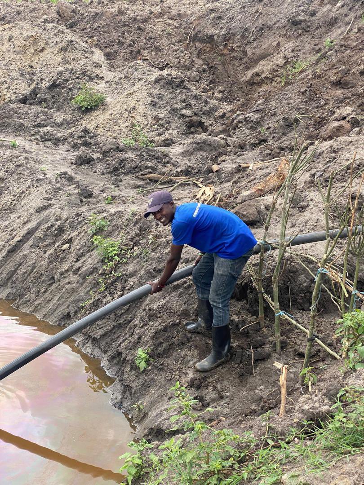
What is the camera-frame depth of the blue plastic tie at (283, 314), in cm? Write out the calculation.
Edges: (275, 313), (294, 317)
Real size across the line of sight ≈ 16.7 cm
Size in pixels = √((294 - 275)² + (317 - 313)²) = 19 px
Focal length ≈ 430 px
Distance = focal length × real size / size in pixels = 430 × 16.7 / 19 = 377.9 cm
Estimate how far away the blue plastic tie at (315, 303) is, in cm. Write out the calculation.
Edges: (323, 267), (310, 308)
Real size across the line of sight ≈ 30.5 cm
Size in pixels = √((323 - 310)² + (308 - 267)²) = 43 px
Distance = focal length × real size / size in pixels = 430 × 30.5 / 43 = 305.0 cm
